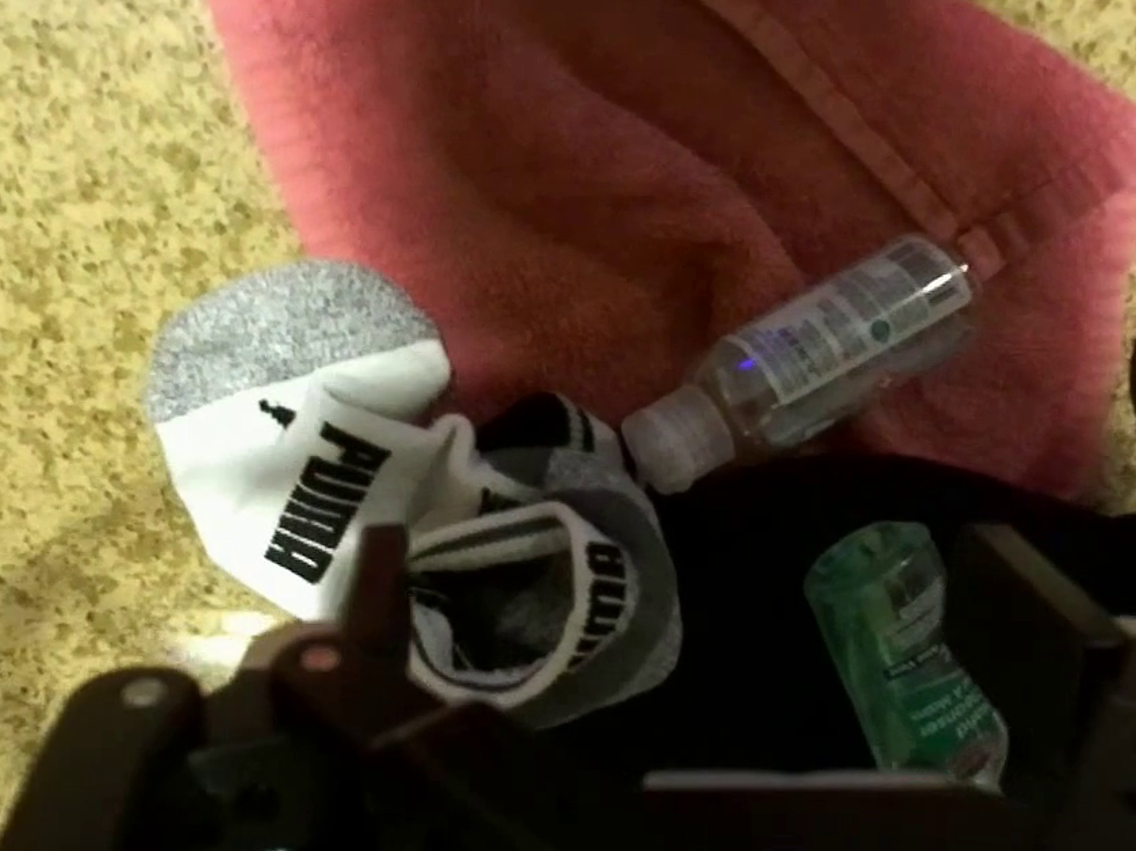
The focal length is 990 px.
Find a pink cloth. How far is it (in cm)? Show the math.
Position in the image: (603, 146)
Edges: (258, 136), (1135, 250)
Span in the image = √((1135 - 258)² + (250 - 136)²) = 884 px
Real span ≈ 25.0 cm
Distance = focal length × real span / span in the image = 990 × 25.0 / 884 = 28.0 cm
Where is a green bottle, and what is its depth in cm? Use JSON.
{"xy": [874, 582], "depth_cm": 26.8}
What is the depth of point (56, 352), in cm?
27.8
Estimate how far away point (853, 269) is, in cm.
26.3
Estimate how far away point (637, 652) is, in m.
0.243
